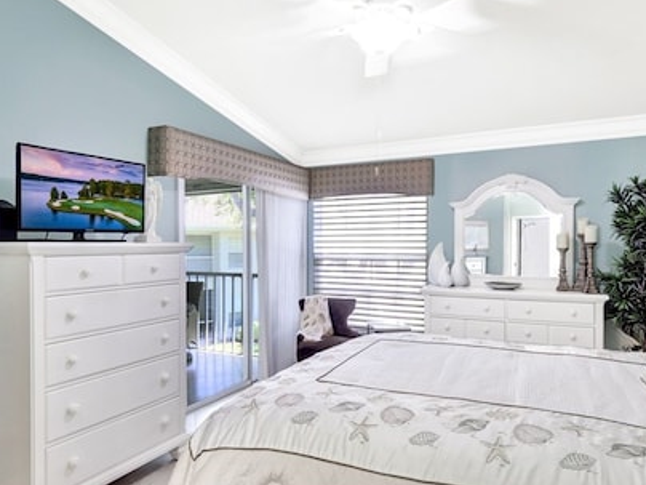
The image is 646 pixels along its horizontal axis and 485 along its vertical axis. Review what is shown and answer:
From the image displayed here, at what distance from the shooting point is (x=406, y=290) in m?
4.85

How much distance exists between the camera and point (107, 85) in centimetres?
311

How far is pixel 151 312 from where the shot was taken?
270cm

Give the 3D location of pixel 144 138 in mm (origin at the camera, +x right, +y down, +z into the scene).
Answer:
(-1299, -759, 3396)

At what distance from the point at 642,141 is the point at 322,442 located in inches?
152

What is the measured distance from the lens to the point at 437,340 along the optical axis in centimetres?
250

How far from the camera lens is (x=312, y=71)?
354 centimetres

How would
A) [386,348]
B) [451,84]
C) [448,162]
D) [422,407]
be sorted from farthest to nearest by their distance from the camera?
[448,162]
[451,84]
[386,348]
[422,407]

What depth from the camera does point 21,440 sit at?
85.3 inches

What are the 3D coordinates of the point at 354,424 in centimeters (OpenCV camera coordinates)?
(10, 57, 142)

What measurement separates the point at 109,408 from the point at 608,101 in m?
4.09

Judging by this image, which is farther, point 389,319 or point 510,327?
point 389,319

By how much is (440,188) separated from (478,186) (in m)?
0.38

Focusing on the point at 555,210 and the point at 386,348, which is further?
the point at 555,210

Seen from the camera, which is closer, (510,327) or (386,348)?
(386,348)

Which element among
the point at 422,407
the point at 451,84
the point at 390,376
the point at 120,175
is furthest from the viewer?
the point at 451,84

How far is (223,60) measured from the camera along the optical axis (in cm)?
348

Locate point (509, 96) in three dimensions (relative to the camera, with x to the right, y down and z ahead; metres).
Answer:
(1.50, -1.17, 3.67)

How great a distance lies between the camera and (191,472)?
1.53 metres

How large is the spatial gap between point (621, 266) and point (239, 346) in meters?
3.51

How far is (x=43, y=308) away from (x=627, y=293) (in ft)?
12.8

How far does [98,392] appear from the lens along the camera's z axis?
93.7 inches

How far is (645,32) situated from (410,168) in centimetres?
226
